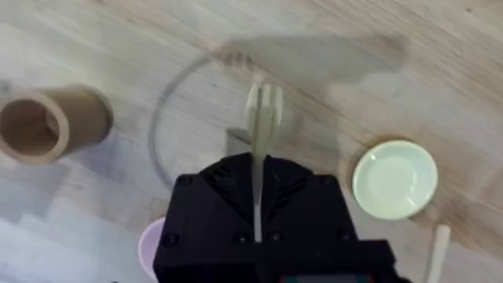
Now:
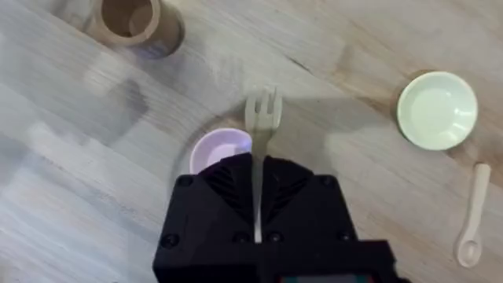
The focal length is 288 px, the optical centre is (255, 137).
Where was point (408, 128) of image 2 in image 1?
[364, 197]
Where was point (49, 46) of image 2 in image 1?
out of view
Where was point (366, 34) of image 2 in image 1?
[316, 102]
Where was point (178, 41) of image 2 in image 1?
[106, 129]
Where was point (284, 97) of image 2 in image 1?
hidden
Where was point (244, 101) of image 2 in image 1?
hidden
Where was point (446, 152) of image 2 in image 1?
[405, 216]
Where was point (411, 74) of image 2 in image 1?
[367, 141]
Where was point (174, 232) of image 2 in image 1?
on the gripper
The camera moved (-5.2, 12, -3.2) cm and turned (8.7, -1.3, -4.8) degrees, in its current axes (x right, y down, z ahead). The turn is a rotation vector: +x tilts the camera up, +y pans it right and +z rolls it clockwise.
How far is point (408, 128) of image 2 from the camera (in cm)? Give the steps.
Same point in image 1: (364, 197)
Lens distortion: small
Corrected for the turn = (364, 197) rotated by (-8.7, 1.3, 4.8) degrees = (369, 255)
Parallax in y = 255 - 128 = 127 px
Pixels from centre = 255 - 137 = 118 px
Depth = (focal length * move down - pixels from centre * move ahead) / parallax = (288 * 12 - 118 * (-3.2)) / 127 = (3456 - (-377.6)) / 127 = 3833.6 / 127 = 30.2 cm
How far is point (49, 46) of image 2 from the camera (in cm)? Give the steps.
Same point in image 1: out of view, so can't triangulate
Estimated depth ~ 30.3 cm
